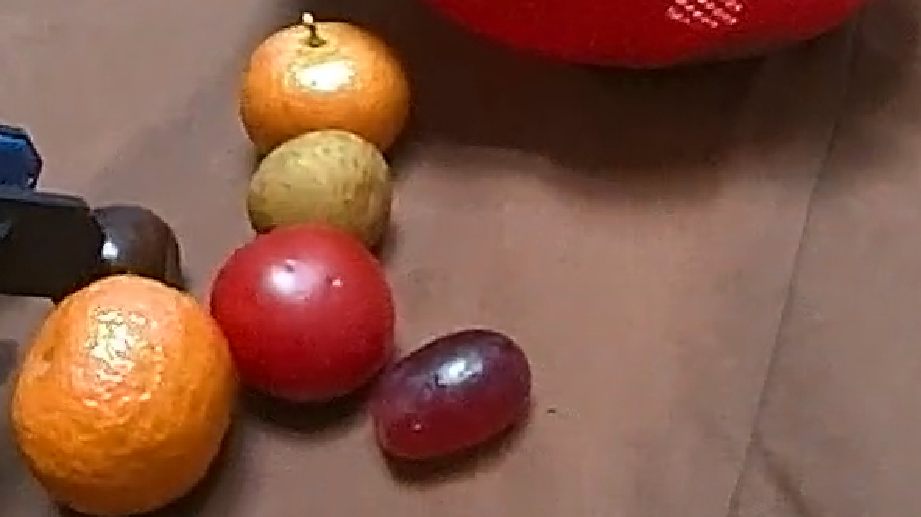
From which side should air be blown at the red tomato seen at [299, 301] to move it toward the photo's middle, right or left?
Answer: Left
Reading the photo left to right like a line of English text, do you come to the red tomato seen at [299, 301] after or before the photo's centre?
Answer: Before
